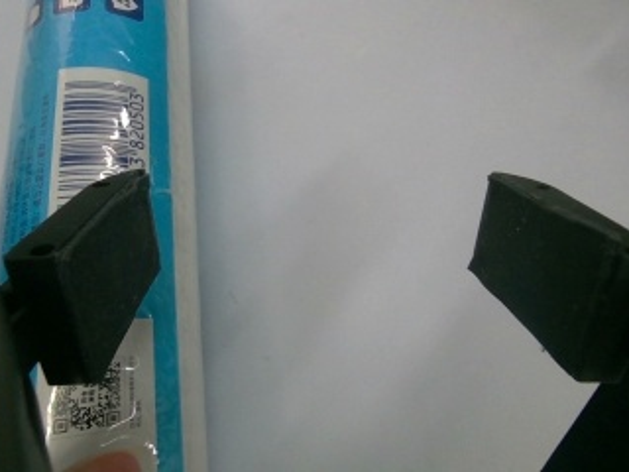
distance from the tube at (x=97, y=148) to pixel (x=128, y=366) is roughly 2.4 in
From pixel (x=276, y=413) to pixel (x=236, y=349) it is 1.1 in.
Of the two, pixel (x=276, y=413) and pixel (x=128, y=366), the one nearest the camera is pixel (x=128, y=366).
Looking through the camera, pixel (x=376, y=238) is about 7.2 in away.
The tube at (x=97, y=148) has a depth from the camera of 4.6 in.
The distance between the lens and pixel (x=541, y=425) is 6.5 in.
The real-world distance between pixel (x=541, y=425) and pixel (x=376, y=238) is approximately 3.7 in.
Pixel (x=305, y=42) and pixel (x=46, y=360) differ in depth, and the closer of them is pixel (x=46, y=360).
